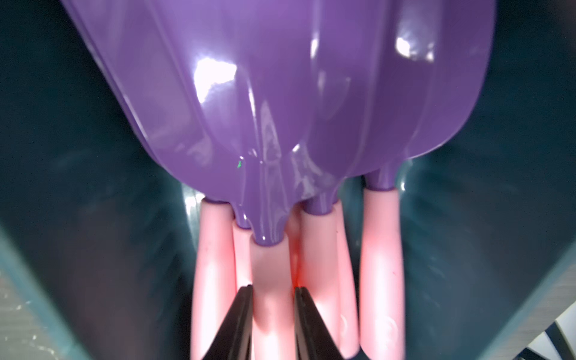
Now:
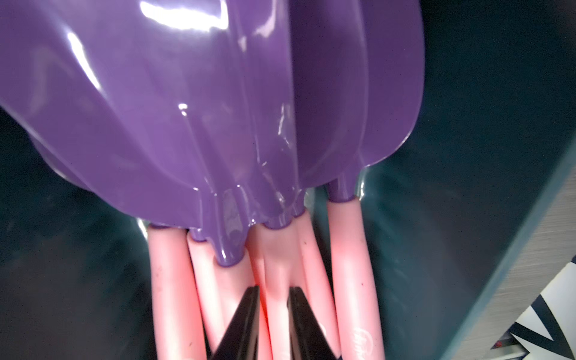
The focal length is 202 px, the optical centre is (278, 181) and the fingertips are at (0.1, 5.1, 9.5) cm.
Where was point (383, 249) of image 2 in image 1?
[417, 246]
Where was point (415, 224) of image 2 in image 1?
[458, 221]
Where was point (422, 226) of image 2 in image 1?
[467, 223]
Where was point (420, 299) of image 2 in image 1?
[456, 298]
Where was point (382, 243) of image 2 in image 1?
[416, 240]
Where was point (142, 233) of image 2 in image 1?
[184, 203]
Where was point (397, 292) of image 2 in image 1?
[429, 289]
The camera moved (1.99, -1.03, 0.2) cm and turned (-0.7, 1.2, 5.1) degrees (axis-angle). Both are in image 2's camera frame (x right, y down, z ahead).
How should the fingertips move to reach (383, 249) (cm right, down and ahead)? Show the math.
In image 1: (417, 246)
Lens distortion: small
Corrected for the turn = (417, 246) rotated by (0.7, -1.2, -5.1) degrees = (415, 230)
Shift in x = 415 - 383 = 32 px
Pixels from centre = 415 - 278 = 137 px
Depth = (focal length * move right - pixels from centre * move ahead) / shift = (202 * 1.99 - 137 * 0.2) / 32 = (401.98 - 27.4) / 32 = 374.58 / 32 = 11.7 cm
Right of the camera: about 6.1 cm
Down from the camera: about 3.7 cm
From the fingertips = (right, down, depth) - fingertips = (6.1, 3.7, 11.7) - (0.1, 5.1, 9.5) = (6.0, -1.4, 2.2) cm
Would closing now pinch that exact spot? no
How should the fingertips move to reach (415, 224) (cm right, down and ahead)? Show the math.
In image 1: (458, 221)
Lens distortion: small
Corrected for the turn = (458, 221) rotated by (0.7, -1.2, -5.1) degrees = (453, 202)
Shift in x = 453 - 415 = 38 px
Pixels from centre = 453 - 278 = 175 px
Depth = (focal length * move right - pixels from centre * move ahead) / shift = (202 * 1.99 - 175 * 0.2) / 38 = (401.98 - 35) / 38 = 366.98 / 38 = 9.7 cm
Right of the camera: about 6.6 cm
Down from the camera: about 1.9 cm
From the fingertips = (right, down, depth) - fingertips = (6.6, 1.9, 9.7) - (0.1, 5.1, 9.5) = (6.5, -3.2, 0.2) cm
Would closing now pinch that exact spot? no
